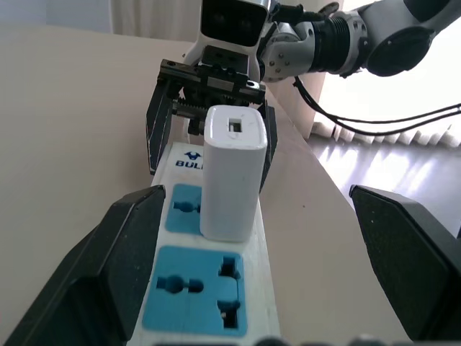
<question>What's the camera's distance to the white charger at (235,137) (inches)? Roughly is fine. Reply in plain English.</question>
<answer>From the viewpoint of this photo, the white charger at (235,137) is 4 in away.</answer>
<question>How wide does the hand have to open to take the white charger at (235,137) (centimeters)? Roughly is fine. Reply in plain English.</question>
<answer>The true width of the white charger at (235,137) is 2 cm.</answer>
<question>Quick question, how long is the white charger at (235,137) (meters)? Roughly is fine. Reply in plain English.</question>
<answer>Based on the photo, the length of the white charger at (235,137) is estimated at 0.06 m.</answer>
